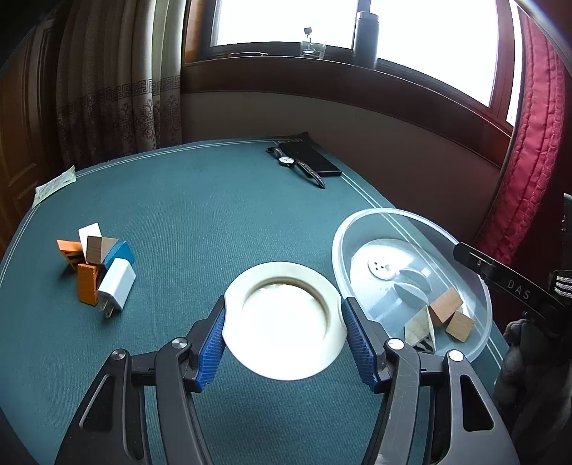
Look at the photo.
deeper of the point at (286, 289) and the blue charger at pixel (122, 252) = blue charger at pixel (122, 252)
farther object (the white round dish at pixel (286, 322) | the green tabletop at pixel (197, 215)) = green tabletop
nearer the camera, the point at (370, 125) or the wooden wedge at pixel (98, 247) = wooden wedge at pixel (98, 247)
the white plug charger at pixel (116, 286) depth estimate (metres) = 0.16
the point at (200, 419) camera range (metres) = 0.12
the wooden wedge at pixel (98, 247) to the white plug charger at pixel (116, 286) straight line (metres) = 0.05
